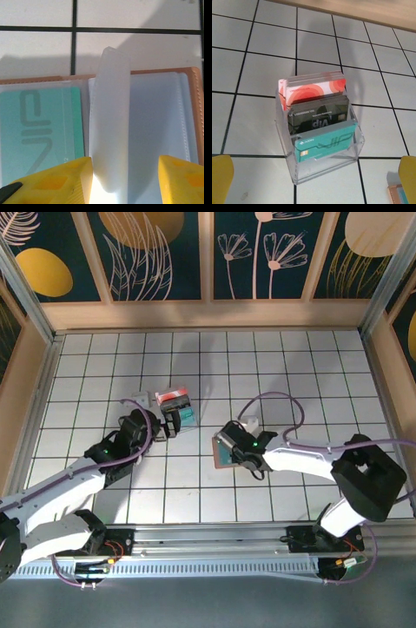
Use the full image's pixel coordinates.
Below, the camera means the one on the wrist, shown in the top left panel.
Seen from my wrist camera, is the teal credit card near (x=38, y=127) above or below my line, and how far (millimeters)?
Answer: up 8
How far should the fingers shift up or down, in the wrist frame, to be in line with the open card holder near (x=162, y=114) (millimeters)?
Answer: up 14
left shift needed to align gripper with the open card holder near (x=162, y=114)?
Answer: No
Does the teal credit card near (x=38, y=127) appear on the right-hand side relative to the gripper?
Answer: No
